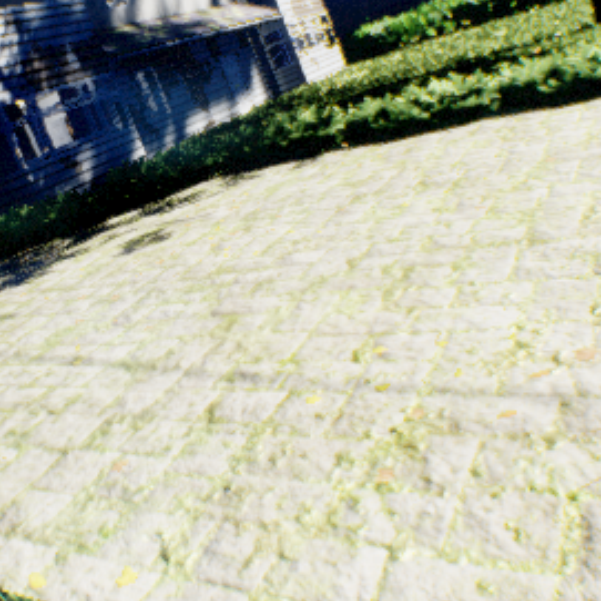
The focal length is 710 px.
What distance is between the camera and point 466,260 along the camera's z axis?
5.97 m

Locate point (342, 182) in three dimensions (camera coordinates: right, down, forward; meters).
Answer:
(0.51, -1.62, 9.85)

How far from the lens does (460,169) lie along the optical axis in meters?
8.81

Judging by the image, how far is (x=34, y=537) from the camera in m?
3.68

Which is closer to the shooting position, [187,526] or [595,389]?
[187,526]

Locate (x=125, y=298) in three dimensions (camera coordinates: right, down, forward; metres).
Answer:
(-1.86, -0.02, 7.34)

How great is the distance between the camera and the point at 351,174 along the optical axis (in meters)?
10.2

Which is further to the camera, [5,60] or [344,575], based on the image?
[5,60]

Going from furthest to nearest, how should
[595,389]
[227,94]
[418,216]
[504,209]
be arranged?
[227,94]
[418,216]
[504,209]
[595,389]

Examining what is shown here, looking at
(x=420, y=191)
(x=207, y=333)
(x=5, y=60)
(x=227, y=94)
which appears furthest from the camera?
(x=227, y=94)

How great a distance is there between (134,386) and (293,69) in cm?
2355

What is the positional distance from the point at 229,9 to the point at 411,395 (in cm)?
2291

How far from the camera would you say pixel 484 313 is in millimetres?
4994

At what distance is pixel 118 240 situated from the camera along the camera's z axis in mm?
10220

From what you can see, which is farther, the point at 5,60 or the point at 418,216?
the point at 5,60

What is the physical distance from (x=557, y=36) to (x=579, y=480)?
1732 centimetres

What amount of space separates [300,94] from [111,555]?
71.3ft

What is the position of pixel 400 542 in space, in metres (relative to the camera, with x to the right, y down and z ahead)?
(0.35, 0.95, 3.17)

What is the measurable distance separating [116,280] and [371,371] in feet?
14.4

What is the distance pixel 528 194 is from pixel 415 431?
4.01 m

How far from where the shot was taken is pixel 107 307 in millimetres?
7195

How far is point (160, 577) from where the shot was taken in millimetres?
3227

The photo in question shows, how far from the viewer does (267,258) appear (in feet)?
24.3
